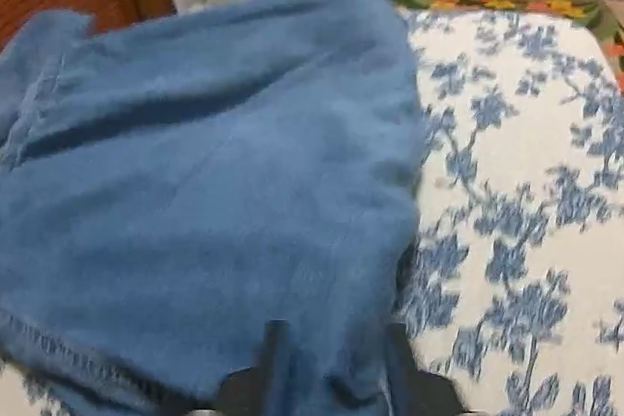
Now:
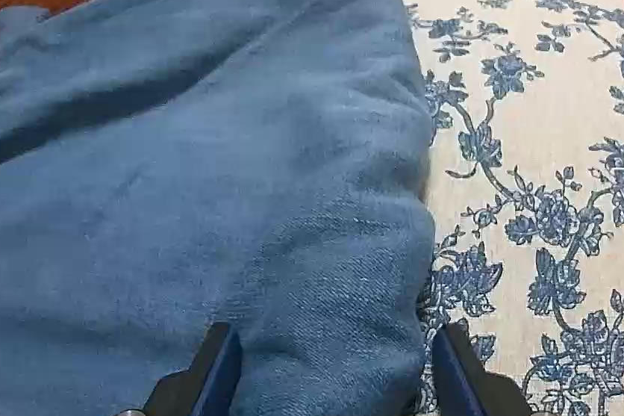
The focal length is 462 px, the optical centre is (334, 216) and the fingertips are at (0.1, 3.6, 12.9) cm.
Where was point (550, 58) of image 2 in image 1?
[526, 100]
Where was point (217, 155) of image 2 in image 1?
[264, 157]
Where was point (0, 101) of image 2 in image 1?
[71, 95]
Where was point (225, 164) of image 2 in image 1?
[270, 165]
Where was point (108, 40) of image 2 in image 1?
[173, 55]
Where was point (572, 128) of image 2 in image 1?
[535, 155]
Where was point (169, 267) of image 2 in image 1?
[225, 244]
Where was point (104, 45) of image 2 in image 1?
[169, 59]
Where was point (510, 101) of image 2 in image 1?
[488, 133]
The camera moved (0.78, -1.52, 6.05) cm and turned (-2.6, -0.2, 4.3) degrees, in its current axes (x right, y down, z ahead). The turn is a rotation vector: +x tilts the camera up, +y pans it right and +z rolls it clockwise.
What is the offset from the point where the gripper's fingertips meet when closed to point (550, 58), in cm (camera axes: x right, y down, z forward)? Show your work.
Same point in image 1: (526, 100)
Lens distortion: too large to triangulate
Depth by eye: about 20.5 cm
Right of the camera: about 10.9 cm
Down from the camera: about -8.0 cm
From the fingertips = (right, down, depth) - fingertips = (10.9, -8.0, 20.5) - (0.1, 3.6, 12.9) = (10.8, -11.6, 7.6) cm
Between the fingers? no
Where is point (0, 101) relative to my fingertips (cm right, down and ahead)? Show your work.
Same point in image 1: (71, 95)
Lens distortion: too large to triangulate
Depth by eye: about 21.3 cm
Right of the camera: about -19.7 cm
Down from the camera: about -6.8 cm
From the fingertips = (right, down, depth) - fingertips = (-19.7, -6.8, 21.3) - (0.1, 3.6, 12.9) = (-19.8, -10.4, 8.4) cm
Between the fingers? no
